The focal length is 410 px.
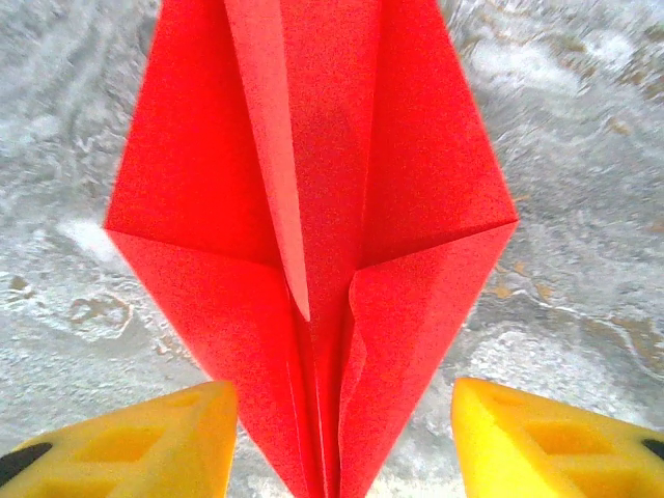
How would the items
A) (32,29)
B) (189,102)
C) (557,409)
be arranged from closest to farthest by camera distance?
(557,409) → (189,102) → (32,29)

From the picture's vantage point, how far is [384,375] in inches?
4.95

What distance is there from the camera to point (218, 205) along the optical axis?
0.119 m

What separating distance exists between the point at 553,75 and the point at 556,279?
72 millimetres

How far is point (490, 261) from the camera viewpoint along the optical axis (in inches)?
4.83

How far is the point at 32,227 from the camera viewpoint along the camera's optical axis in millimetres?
140

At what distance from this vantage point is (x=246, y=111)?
0.393ft

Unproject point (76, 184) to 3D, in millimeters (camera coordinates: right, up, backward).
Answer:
(-90, 23, -140)

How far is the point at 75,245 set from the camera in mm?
141

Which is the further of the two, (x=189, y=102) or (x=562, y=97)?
(x=562, y=97)

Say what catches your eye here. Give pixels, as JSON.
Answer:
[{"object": "plane", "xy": [312, 208]}]

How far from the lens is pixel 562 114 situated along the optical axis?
0.141m

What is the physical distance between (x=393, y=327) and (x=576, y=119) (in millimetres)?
97

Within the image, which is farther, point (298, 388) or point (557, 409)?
point (298, 388)

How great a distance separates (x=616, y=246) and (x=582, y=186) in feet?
0.083

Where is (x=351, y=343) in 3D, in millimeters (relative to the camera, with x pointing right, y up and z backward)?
(4, -29, -125)

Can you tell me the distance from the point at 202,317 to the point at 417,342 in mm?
66

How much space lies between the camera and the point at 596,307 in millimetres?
146
